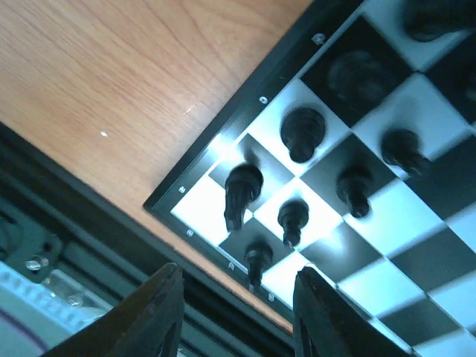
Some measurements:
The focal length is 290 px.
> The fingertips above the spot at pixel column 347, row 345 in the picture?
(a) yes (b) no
a
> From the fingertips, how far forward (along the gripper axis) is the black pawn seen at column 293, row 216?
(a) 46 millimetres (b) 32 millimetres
a
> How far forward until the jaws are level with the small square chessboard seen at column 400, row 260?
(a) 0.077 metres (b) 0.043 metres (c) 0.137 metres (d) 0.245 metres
b
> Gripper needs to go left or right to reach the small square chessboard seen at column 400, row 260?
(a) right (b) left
a
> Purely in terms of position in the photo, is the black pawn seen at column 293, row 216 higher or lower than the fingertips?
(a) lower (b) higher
b
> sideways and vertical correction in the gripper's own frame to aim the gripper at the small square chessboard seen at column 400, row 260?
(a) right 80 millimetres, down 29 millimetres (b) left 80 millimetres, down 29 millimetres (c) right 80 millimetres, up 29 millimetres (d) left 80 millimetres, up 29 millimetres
a
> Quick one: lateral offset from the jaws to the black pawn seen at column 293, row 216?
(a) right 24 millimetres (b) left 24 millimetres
a
